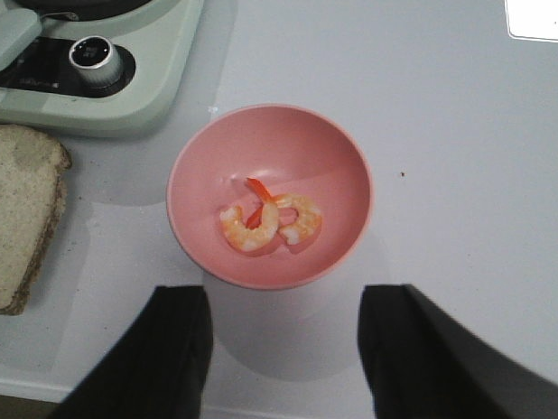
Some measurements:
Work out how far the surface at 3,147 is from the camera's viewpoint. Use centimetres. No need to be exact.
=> Depth: 34 cm.
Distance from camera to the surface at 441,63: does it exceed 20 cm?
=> Yes.
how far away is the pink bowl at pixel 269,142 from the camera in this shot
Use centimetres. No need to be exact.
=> Maybe 33 cm.
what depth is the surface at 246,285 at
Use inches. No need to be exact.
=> Roughly 10 in.
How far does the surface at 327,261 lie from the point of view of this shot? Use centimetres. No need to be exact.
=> The camera is 28 cm from the surface at 327,261.
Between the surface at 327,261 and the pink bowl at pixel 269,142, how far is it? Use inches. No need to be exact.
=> That's roughly 4 in.
